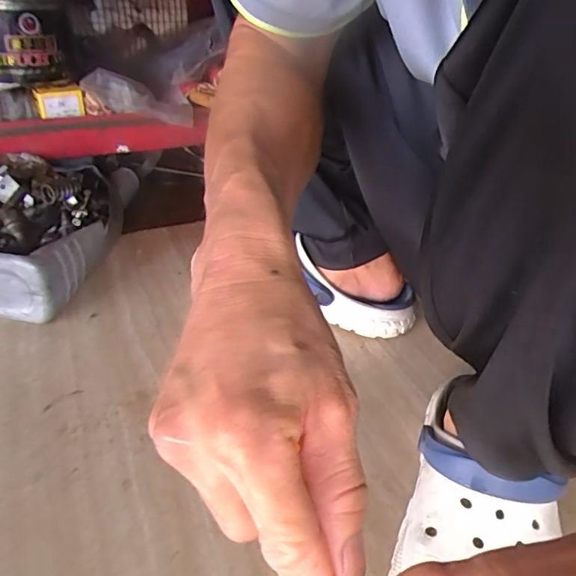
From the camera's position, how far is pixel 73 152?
69.8cm

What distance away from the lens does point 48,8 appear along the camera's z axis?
0.664m

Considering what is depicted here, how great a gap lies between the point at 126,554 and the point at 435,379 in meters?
0.355

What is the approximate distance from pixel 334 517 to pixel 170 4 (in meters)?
1.099

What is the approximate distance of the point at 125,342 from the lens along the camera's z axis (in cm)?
54.7

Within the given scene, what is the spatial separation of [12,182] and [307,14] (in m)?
0.494

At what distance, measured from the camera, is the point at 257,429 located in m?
0.162

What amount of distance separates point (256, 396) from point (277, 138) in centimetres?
18.0

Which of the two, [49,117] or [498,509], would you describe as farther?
[49,117]

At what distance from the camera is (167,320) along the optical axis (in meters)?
0.581

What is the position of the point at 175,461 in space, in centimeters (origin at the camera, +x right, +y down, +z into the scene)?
(-4.0, 6.3, 17.7)

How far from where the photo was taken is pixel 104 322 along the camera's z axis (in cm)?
56.9

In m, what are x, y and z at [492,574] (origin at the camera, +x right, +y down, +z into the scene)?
(0.071, 0.100, 0.172)

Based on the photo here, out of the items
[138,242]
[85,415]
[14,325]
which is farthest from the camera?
[138,242]

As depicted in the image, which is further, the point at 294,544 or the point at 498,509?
the point at 498,509

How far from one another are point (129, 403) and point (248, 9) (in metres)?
0.363

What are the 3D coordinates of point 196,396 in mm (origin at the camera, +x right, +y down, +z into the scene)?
(-33, 39, 177)

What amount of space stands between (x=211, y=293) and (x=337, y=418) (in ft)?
0.244

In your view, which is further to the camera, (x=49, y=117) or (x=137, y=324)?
(x=49, y=117)

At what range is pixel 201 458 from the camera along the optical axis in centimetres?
17.3

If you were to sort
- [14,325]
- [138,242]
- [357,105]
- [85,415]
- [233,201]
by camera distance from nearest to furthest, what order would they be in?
1. [233,201]
2. [357,105]
3. [85,415]
4. [14,325]
5. [138,242]

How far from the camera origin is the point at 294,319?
0.195 m

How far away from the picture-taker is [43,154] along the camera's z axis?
0.684 meters
